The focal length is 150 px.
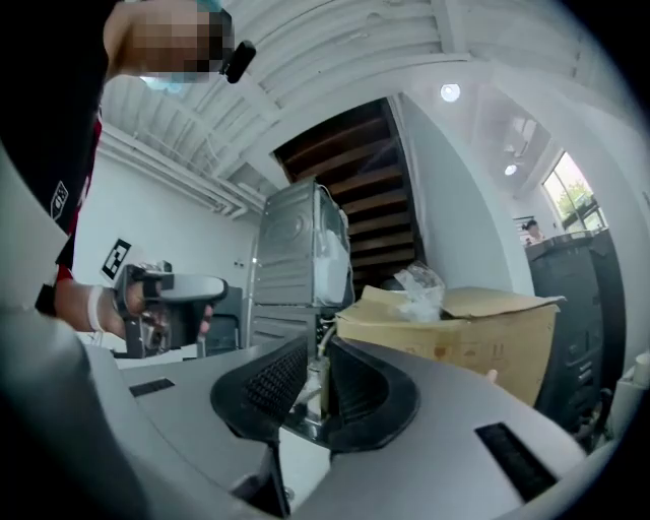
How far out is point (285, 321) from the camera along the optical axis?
0.72m

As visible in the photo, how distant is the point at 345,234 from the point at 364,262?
41.81 inches

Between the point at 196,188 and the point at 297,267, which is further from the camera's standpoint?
the point at 196,188

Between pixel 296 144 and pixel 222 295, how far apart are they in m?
1.78

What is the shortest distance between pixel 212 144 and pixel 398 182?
2028mm

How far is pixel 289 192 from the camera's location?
0.96 metres

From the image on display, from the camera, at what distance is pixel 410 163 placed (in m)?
1.27

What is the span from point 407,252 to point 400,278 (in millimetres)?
1601

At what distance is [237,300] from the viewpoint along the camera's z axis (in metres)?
1.80

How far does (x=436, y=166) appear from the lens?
751 millimetres

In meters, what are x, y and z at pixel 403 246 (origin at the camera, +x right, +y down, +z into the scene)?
(0.981, -0.175, 1.785)

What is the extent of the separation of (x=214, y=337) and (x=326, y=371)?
1736 millimetres

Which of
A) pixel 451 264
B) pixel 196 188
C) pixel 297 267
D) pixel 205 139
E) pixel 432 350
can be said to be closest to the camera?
pixel 432 350

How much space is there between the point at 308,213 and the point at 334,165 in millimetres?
900

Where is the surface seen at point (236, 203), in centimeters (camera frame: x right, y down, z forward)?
(-117.5, -75.0, 179.3)

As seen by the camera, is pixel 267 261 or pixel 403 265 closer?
pixel 267 261

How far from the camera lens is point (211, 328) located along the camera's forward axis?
1393mm

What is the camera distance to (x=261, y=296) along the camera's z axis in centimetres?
84.1

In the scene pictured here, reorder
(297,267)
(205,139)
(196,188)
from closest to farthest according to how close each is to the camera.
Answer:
(297,267)
(205,139)
(196,188)

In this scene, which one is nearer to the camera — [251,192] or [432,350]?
[432,350]

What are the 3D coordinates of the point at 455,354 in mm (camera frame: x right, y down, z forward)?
(251, 183, 213)

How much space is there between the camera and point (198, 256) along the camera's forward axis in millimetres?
1596

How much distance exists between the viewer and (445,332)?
233mm
